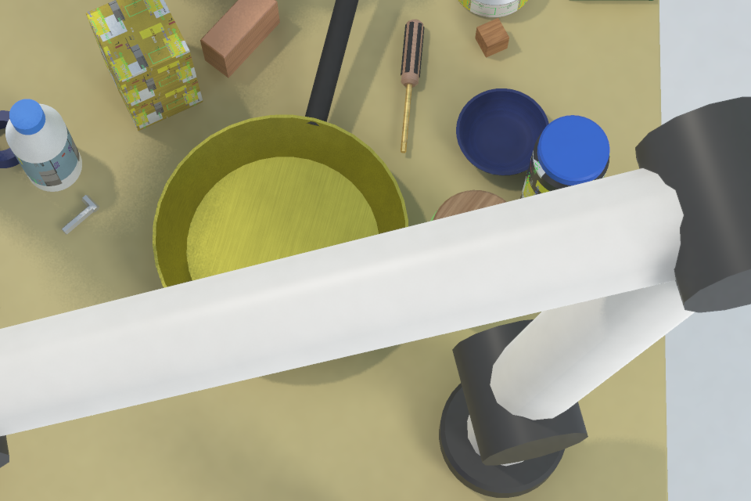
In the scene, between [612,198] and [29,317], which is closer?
[612,198]

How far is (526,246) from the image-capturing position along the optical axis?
2.688 ft

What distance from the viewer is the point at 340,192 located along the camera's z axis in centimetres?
141.9

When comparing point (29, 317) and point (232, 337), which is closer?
point (232, 337)

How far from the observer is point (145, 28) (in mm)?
1350

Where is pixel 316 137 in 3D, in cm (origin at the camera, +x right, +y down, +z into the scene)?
(-5.7, -10.9, 141.0)

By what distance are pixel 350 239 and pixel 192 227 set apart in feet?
0.502

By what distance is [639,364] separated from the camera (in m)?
1.370

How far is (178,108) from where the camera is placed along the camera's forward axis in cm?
144.0

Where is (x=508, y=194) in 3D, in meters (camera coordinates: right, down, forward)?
(0.130, -0.055, 1.423)

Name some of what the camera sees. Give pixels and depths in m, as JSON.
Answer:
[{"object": "bowl", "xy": [500, 131], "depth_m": 1.440}, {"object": "box", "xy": [145, 59], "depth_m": 1.340}]

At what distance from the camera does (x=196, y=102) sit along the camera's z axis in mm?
1448

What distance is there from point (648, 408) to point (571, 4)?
1.389 ft

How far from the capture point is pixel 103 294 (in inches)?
54.70

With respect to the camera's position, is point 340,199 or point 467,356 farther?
point 340,199

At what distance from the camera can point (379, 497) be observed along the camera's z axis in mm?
1329

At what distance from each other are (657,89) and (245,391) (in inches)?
20.01

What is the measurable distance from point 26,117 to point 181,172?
0.155 meters
